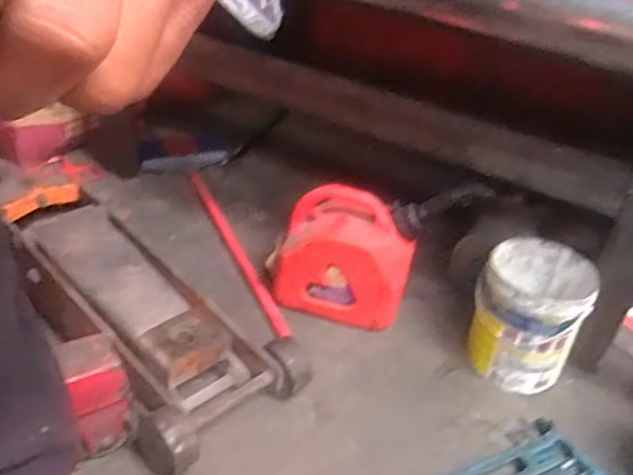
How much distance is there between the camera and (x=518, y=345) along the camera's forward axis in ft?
3.714

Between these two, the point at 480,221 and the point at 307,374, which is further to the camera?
the point at 480,221

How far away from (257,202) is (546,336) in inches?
30.18

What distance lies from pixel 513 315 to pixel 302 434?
0.391 m

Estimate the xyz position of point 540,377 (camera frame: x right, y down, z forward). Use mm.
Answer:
(384, 241, 1182)

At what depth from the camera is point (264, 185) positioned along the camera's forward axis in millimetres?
1694

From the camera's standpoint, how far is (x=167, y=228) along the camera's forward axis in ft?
4.752

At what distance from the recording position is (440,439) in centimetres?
109.7

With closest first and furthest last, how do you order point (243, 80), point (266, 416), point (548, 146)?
point (266, 416), point (548, 146), point (243, 80)

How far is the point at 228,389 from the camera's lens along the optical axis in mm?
1092

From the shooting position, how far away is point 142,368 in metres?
0.998

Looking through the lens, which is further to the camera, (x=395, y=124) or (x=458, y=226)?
(x=458, y=226)

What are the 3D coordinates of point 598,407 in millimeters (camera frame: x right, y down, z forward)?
(503, 302, 1229)

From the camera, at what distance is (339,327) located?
125.9 centimetres

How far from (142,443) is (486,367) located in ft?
1.955

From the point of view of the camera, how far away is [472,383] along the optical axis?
1224 millimetres

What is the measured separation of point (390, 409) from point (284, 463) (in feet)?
0.716

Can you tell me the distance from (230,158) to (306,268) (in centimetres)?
60.7

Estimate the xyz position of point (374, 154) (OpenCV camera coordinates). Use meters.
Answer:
(0.171, -0.246, 2.044)

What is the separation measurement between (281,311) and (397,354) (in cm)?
22.6

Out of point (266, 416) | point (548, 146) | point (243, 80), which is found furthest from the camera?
point (243, 80)

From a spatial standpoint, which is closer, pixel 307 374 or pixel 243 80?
pixel 307 374

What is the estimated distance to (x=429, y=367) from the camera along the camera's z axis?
123.5 centimetres
